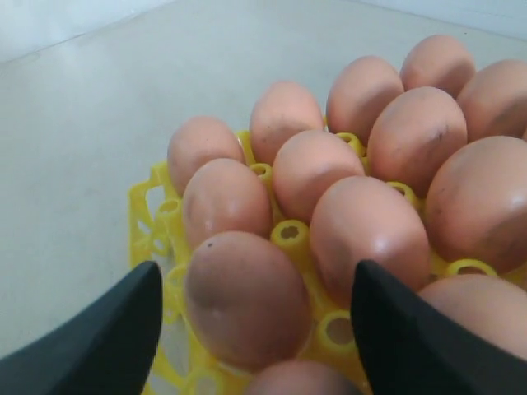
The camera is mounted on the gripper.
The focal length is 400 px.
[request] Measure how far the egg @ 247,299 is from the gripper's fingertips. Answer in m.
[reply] 0.007 meters.
